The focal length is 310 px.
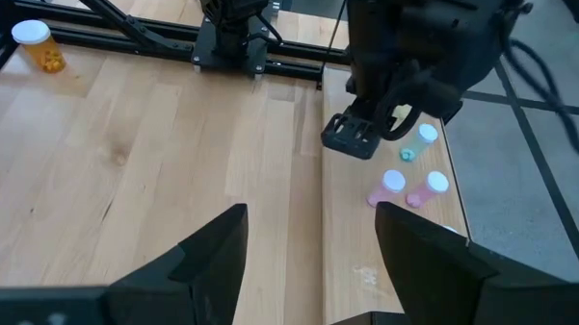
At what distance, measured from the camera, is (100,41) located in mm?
529

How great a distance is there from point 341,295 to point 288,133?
0.858 feet

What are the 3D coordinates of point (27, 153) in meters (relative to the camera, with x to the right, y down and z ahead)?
(-0.364, -0.013, 0.424)

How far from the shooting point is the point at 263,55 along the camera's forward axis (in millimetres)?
555

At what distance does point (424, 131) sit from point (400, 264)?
360 millimetres

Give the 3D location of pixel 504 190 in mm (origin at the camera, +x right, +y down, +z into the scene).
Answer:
(1059, 140, 1527)

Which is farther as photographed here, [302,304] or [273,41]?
[273,41]

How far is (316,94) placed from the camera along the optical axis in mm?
560

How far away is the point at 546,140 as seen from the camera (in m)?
1.759

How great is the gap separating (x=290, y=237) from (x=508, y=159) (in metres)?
1.683

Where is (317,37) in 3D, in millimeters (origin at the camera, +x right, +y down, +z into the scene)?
(57, -256, 638)

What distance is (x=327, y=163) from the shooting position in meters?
0.437

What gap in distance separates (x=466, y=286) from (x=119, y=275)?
1.319ft

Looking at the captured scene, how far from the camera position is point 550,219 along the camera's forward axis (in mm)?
1482

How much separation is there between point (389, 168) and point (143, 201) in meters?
0.346

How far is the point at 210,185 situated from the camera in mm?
443

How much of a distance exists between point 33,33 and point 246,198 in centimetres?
39.5

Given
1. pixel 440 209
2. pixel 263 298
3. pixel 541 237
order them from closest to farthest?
pixel 263 298 < pixel 440 209 < pixel 541 237

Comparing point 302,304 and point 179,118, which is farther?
point 179,118

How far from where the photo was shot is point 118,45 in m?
0.532

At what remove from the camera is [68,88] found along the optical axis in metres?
0.487

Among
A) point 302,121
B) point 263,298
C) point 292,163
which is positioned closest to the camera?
point 263,298

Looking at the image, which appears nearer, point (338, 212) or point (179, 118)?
point (338, 212)
